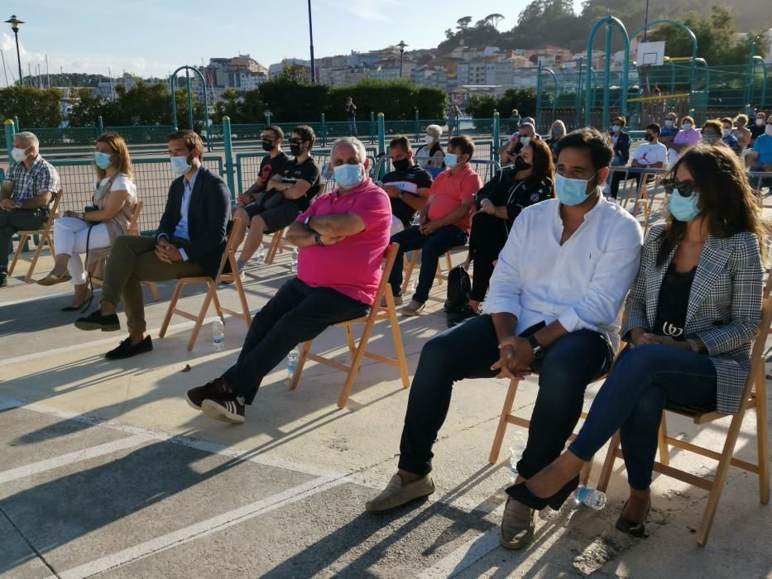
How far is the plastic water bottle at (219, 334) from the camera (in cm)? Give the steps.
Endpoints: (218, 316), (218, 351)
Physical size ≈ 26.1 cm
Apparent size = 351 - 316 = 35 px
Focal length ≈ 730 px
Depth = focal length × physical size / apparent size = 730 × 26.1 / 35 = 544.4 cm
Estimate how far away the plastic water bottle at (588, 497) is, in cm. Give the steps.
Endpoints: (575, 492), (606, 502)
Physical size ≈ 13.9 cm
Apparent size = √((606 - 575)² + (502 - 492)²) = 33 px
Depth = focal length × physical size / apparent size = 730 × 13.9 / 33 = 307.5 cm
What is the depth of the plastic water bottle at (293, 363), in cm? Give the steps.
Endpoints: (295, 347), (289, 379)
Physical size ≈ 22.4 cm
Apparent size = √((295 - 289)² + (379 - 347)²) = 33 px
Depth = focal length × physical size / apparent size = 730 × 22.4 / 33 = 495.5 cm
